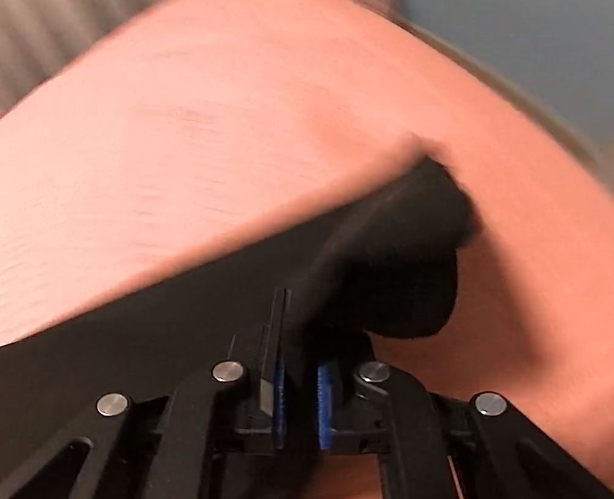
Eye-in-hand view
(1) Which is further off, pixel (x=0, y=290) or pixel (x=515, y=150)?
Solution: pixel (x=0, y=290)
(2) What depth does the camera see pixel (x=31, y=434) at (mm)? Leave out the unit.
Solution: 206
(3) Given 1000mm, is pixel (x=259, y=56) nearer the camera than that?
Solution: Yes.
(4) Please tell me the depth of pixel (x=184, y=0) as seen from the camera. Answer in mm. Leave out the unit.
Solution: 920
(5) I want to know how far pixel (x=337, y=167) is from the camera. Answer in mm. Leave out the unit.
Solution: 288
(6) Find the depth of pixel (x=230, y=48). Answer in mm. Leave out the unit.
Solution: 516
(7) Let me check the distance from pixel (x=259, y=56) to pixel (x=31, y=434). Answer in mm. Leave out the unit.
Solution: 499
